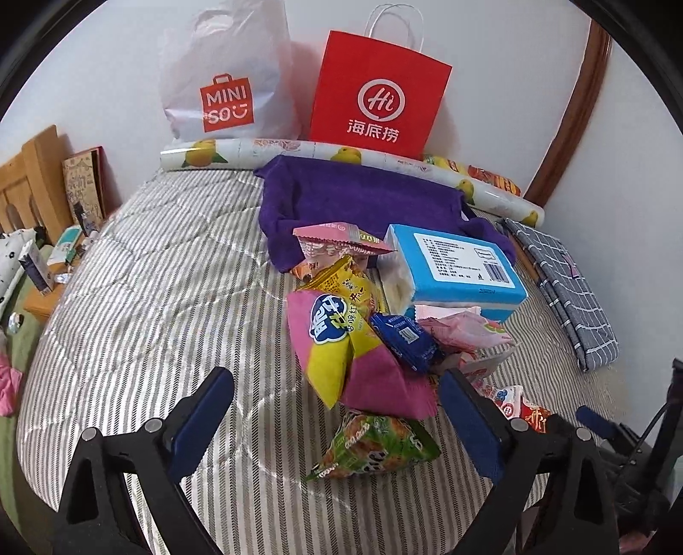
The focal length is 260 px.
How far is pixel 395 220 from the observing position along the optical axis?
0.362m

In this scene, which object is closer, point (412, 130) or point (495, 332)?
point (495, 332)

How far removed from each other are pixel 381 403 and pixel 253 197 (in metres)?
0.318

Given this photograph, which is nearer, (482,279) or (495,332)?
(495,332)

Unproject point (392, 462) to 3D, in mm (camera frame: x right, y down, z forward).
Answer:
(34, 100, 133)

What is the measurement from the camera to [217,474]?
13.1 centimetres

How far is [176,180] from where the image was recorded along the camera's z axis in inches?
13.63

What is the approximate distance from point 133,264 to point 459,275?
1.103 feet

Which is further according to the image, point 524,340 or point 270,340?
point 524,340

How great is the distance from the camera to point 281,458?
149mm

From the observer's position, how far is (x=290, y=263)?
0.835 ft

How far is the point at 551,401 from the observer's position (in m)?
0.214

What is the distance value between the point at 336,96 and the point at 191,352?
0.439 metres

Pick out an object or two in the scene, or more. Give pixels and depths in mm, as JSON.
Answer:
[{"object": "purple cloth", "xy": [363, 201], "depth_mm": 382}, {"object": "lemon-print roll", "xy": [299, 150], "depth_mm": 375}, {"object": "blue tissue box", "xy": [457, 269], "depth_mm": 226}, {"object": "green bag", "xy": [376, 444], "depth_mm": 121}, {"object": "small blue packet", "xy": [406, 342], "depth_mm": 171}, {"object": "pink-and-yellow bag", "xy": [337, 342], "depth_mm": 156}]

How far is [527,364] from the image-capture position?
241 millimetres

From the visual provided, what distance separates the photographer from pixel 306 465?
15.0 cm

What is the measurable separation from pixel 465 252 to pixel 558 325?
9.66 inches

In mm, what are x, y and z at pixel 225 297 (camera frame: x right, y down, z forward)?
(-101, 1, 226)
